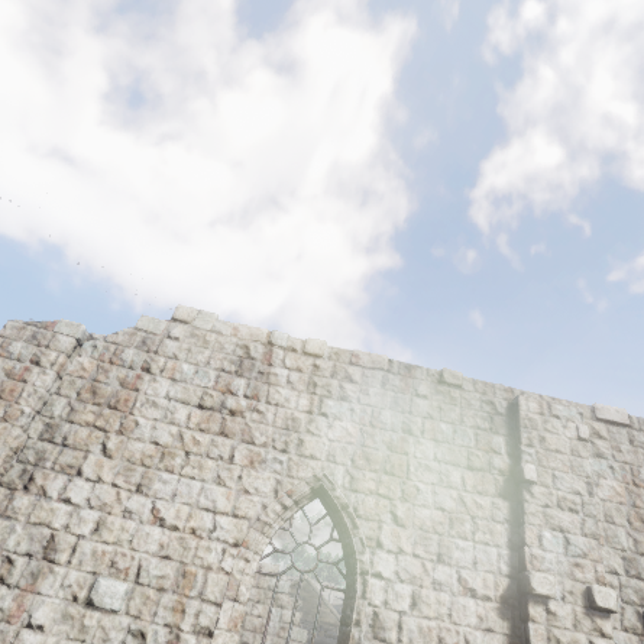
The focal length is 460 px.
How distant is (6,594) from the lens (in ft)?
21.0

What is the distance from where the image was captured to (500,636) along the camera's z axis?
6.42 meters

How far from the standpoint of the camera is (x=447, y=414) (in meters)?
8.64

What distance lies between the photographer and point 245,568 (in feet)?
22.6

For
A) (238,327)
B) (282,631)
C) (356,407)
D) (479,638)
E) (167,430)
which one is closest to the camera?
(479,638)

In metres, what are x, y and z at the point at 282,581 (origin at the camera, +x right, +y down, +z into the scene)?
(-1.32, 8.96, 15.13)

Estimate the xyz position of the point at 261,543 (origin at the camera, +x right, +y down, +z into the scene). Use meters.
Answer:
(-0.98, 3.65, 7.27)

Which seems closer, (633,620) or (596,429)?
(633,620)

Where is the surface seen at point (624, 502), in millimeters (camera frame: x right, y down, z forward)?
(5459, 3316, 7831)

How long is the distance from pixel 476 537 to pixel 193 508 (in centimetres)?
468

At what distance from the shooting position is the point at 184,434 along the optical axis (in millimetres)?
8038

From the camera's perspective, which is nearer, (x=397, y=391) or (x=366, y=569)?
(x=366, y=569)

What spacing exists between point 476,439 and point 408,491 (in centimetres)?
172

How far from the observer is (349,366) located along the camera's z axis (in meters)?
9.17

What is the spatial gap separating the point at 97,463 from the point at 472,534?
6315mm

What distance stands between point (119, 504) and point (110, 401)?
6.11 feet

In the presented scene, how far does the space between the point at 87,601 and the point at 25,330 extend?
4829mm

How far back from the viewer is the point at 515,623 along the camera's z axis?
21.5 ft

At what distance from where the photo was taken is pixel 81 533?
6959 mm

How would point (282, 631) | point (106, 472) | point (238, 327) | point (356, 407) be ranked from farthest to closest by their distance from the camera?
1. point (282, 631)
2. point (238, 327)
3. point (356, 407)
4. point (106, 472)

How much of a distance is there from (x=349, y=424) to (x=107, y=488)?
4.15 meters

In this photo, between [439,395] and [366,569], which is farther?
[439,395]

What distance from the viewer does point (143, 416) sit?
8180 mm
